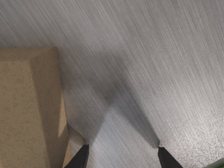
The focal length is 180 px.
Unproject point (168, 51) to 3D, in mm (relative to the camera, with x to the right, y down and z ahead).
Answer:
(44, -26, 138)

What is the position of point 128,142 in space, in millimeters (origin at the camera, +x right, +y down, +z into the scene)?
(16, 57, 170)

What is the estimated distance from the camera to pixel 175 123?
0.161m

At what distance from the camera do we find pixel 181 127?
0.162m

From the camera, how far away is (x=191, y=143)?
0.168 metres

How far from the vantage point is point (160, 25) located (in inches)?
5.16

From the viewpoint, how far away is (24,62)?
0.097m

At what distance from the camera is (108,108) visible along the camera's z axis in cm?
15.7

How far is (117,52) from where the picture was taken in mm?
139

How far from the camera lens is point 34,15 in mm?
131

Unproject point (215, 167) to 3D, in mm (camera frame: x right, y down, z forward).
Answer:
(105, 85, 179)

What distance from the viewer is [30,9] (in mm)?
129
